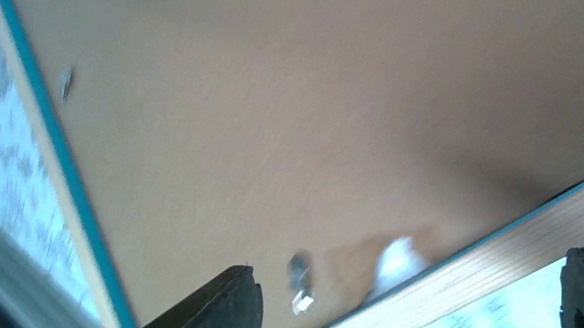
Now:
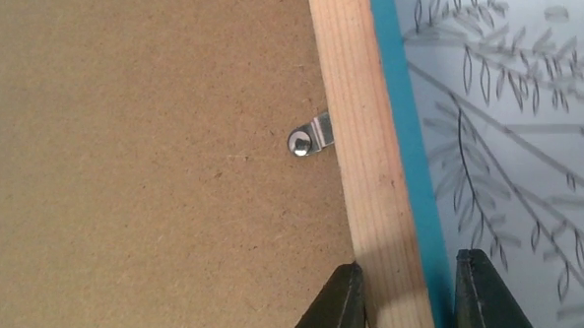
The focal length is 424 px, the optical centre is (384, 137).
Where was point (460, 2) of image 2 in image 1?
out of view
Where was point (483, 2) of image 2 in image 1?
out of view
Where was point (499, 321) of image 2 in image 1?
on the gripper
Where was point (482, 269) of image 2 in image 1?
on the gripper
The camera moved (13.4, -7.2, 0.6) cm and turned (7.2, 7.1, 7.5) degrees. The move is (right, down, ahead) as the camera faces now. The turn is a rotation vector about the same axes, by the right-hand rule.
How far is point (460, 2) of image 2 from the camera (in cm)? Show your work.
Match in image 1: out of view, so can't triangulate
Estimated depth ~ 10.4 cm
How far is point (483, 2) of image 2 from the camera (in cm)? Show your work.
Match in image 1: out of view, so can't triangulate
Estimated depth ~ 10.2 cm
